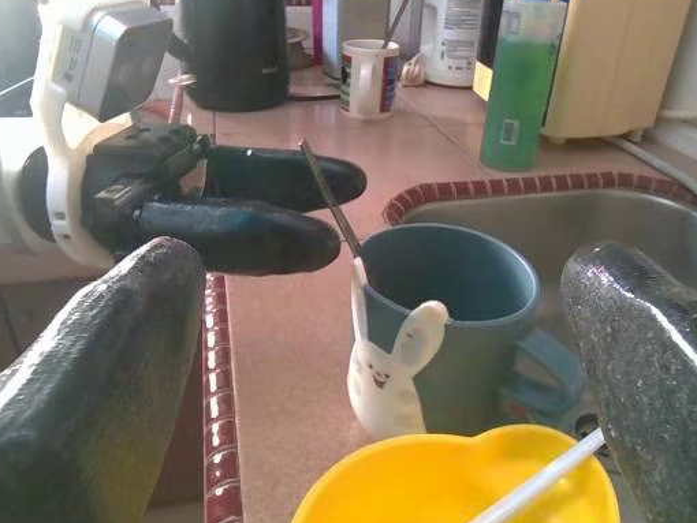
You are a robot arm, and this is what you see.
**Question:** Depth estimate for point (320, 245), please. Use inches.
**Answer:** 7.9

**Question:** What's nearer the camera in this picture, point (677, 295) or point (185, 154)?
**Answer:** point (677, 295)

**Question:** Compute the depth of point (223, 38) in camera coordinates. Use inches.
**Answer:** 27.6

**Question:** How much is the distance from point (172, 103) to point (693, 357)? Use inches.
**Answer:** 31.6

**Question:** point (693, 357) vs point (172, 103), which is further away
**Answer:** point (172, 103)

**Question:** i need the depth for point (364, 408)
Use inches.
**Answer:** 10.4

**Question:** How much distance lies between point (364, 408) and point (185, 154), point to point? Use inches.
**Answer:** 5.7

